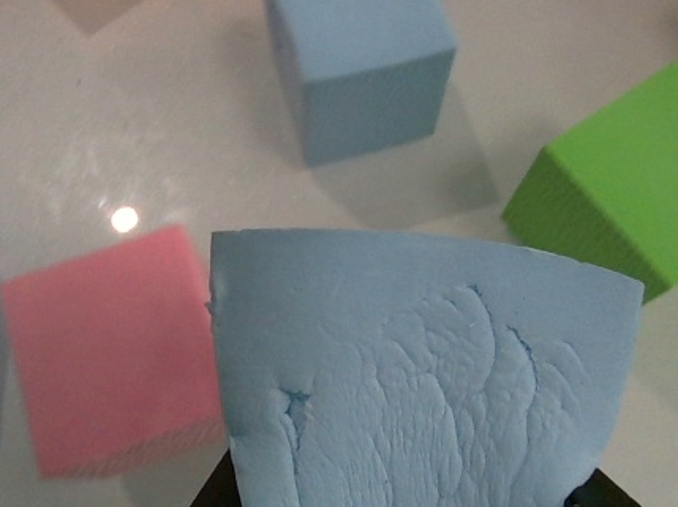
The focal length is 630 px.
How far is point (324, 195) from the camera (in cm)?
27.2
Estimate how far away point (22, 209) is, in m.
0.27
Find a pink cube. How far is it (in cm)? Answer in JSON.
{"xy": [114, 351], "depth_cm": 18.6}
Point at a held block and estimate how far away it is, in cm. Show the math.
Pixel: (421, 431)
Endpoints: (229, 439), (607, 439)
Apparent span = 607 − 229 = 378 px
Physical span ≈ 4.7 cm
Distance from the camera = focal length × physical span / apparent span = 630 × 4.7 / 378 = 7.8 cm
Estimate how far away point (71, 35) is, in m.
0.30
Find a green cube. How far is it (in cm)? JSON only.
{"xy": [650, 177], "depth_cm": 20.3}
